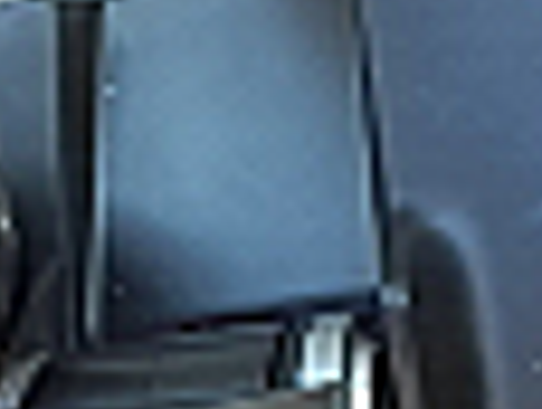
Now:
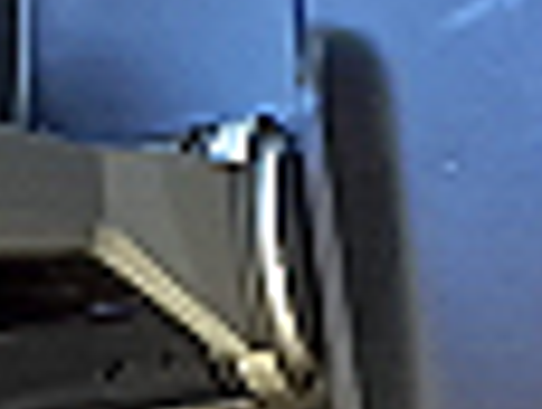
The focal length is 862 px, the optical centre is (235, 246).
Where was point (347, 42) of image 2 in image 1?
[432, 232]
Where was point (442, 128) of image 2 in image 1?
[533, 324]
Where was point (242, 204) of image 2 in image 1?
out of view
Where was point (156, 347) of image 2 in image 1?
out of view
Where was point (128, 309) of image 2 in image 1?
out of view
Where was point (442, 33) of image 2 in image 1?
[531, 224]
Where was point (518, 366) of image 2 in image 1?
out of view
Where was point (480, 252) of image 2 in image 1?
out of view
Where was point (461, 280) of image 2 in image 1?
out of view
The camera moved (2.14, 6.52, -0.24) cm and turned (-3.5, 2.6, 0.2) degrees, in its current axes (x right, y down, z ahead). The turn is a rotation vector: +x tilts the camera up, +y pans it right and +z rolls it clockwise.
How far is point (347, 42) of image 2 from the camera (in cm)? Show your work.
In image 1: (432, 232)
Lens distortion: small
Corrected for the turn = (432, 232) rotated by (3.5, -2.6, -0.2) degrees = (392, 179)
Shift in y = 179 - 42 = 137 px
Pixels from centre = 179 - 246 = -67 px
Depth = (focal length * move down - pixels from centre * move ahead) / shift = (862 * 6.52 - (-67) * (-0.24)) / 137 = (5620.24 - 16.08) / 137 = 5604.16 / 137 = 40.9 cm
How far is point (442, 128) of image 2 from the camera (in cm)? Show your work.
In image 1: (533, 324)
Lens distortion: small
Corrected for the turn = (533, 324) rotated by (3.5, -2.6, -0.2) degrees = (489, 269)
Shift in y = 269 - 128 = 141 px
Pixels from centre = 269 - 246 = 23 px
Depth = (focal length * move down - pixels from centre * move ahead) / shift = (862 * 6.52 - 23 * (-0.24)) / 141 = (5620.24 - (-5.52)) / 141 = 5625.76 / 141 = 39.9 cm
